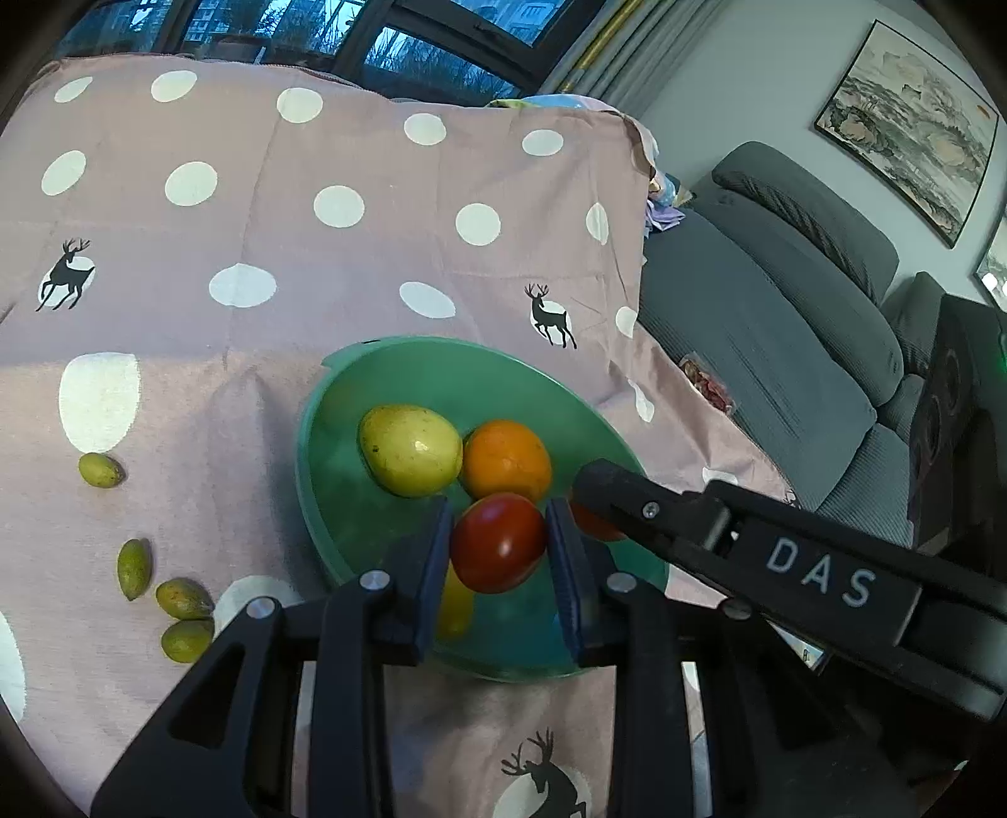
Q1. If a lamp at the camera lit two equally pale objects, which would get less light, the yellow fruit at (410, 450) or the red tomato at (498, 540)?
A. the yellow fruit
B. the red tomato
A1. A

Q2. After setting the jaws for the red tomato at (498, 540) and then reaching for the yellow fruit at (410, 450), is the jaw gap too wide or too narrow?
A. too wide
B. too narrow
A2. B

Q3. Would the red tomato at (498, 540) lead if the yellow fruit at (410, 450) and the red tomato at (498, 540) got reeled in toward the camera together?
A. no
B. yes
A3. B

